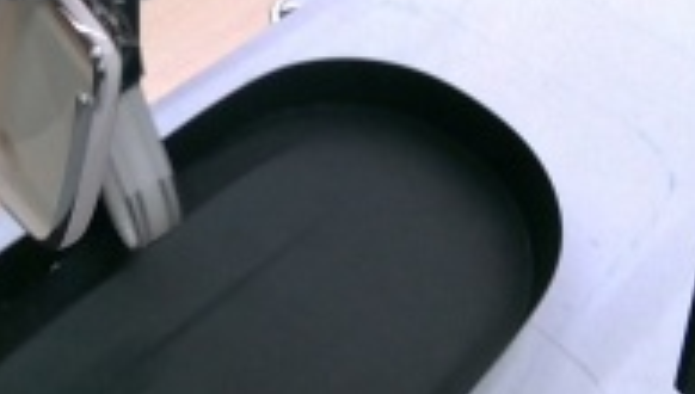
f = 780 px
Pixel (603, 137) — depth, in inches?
15.7

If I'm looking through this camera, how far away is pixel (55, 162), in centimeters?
17.2

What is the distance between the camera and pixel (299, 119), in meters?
0.368

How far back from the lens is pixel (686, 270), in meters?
0.356

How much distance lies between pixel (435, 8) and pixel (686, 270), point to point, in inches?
7.3

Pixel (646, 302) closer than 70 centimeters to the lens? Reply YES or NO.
YES

